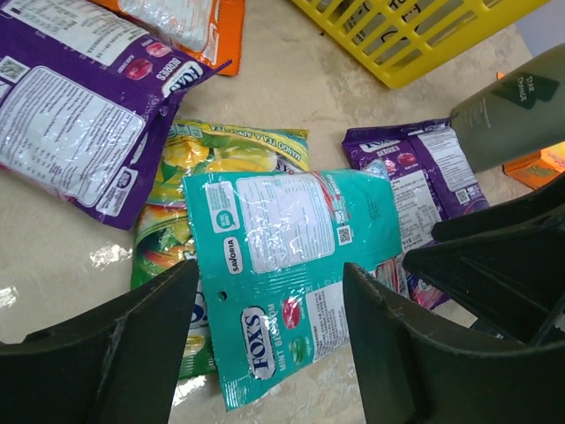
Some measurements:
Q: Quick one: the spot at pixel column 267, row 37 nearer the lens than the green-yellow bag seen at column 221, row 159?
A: no
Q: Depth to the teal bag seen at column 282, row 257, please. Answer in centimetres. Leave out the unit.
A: 21.2
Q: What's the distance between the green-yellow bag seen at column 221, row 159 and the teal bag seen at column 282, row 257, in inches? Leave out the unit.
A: 2.8
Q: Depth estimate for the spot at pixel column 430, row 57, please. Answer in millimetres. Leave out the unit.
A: 290
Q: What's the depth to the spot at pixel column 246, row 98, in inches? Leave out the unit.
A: 10.8
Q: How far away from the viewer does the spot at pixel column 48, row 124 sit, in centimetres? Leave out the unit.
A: 18.0
